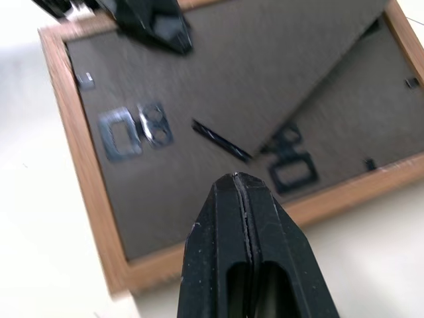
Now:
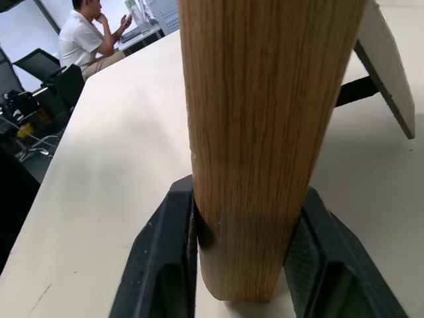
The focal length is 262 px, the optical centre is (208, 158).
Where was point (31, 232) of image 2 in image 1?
out of view
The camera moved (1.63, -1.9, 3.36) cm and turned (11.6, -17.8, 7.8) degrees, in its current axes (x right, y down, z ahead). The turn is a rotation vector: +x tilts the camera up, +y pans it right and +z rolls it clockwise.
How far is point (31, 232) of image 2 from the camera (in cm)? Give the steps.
In image 1: out of view, so can't triangulate
Depth by eye ≈ 20.4 cm
